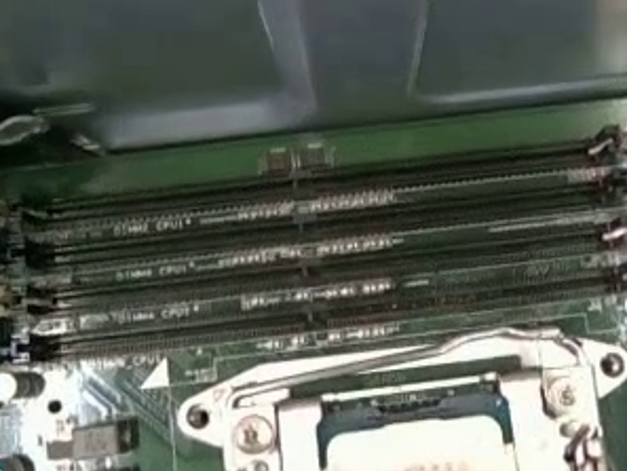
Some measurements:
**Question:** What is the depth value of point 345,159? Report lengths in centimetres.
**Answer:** I'd say 19.7 centimetres.

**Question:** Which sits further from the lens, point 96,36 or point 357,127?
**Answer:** Point 357,127.

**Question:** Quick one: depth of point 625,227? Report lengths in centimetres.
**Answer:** It's roughly 18.3 centimetres from the lens.

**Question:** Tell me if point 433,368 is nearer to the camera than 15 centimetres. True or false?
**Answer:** false

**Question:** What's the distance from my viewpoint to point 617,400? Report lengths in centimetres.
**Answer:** It's roughly 18.7 centimetres from the lens.

